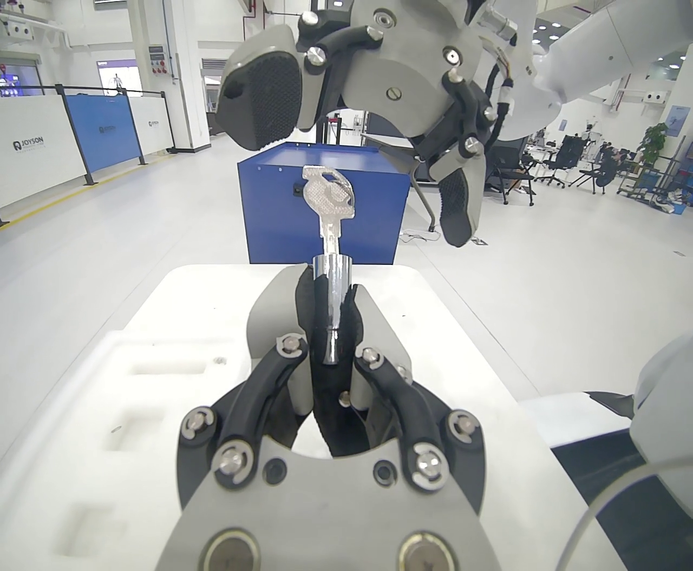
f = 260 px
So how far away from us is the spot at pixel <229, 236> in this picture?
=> ~2.187 m.
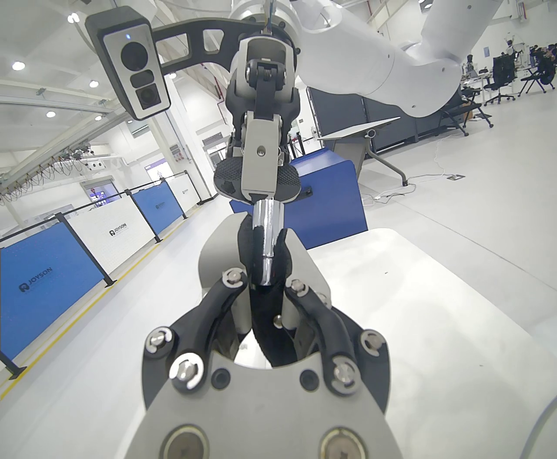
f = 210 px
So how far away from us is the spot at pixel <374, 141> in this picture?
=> ~3.802 m.
